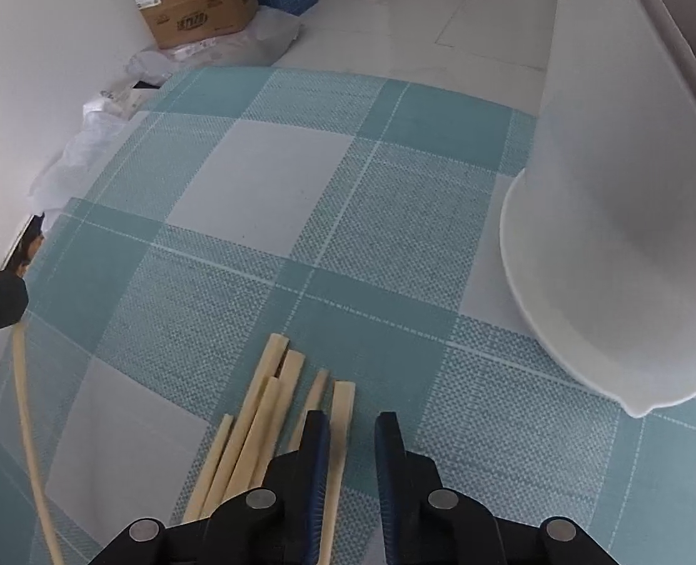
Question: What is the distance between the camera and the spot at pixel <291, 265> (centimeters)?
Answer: 15.2 cm

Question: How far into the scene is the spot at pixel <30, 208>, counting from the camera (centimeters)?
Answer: 68.1 cm

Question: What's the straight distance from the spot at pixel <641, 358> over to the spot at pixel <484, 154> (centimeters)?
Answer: 11.8 cm

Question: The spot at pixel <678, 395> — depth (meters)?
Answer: 0.086 m

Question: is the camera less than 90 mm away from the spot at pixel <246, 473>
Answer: No

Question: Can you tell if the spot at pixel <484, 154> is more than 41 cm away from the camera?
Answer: No

